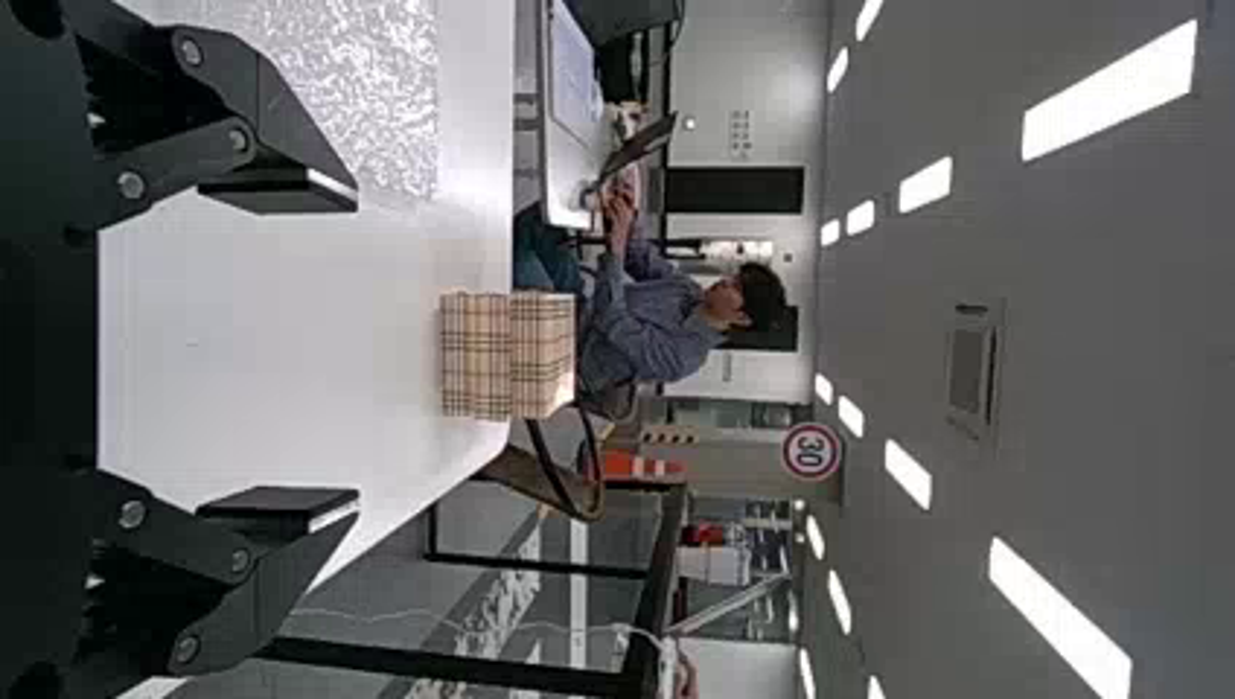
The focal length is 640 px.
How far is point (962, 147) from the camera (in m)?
4.308
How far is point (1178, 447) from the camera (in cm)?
231.5
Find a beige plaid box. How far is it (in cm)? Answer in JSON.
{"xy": [508, 333], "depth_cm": 51.0}
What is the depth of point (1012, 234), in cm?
359.4
